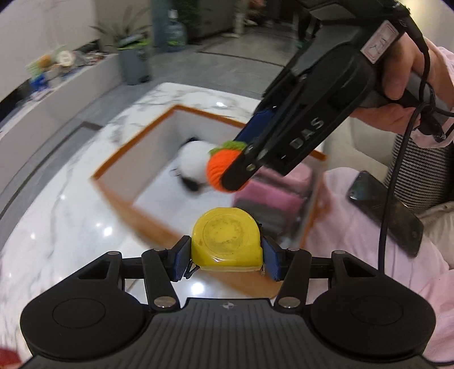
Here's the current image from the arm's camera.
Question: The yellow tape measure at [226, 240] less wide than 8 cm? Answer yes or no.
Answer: yes

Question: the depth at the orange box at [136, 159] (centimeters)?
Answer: approximately 35.0 cm

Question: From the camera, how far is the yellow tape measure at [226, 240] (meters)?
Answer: approximately 0.134 m

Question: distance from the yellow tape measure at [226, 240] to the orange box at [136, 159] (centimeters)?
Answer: approximately 28.3 cm

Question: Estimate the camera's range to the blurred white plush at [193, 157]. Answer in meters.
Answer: approximately 0.354 m

